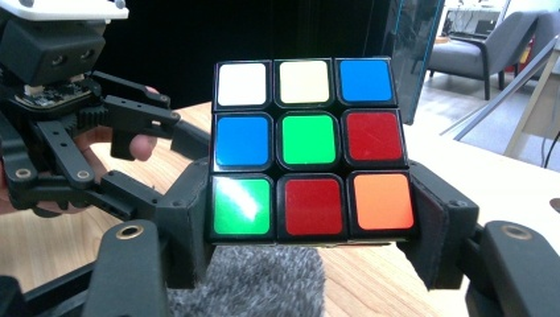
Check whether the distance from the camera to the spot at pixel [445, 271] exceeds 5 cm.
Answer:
yes
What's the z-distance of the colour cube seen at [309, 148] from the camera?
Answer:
8.6 cm
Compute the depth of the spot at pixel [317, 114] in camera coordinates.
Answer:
8.9 cm
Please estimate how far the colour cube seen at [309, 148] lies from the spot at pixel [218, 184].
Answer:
2.9 cm
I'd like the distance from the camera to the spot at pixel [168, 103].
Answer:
21.6 cm
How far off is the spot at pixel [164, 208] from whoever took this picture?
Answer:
6.8 cm
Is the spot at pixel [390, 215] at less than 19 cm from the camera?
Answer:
yes
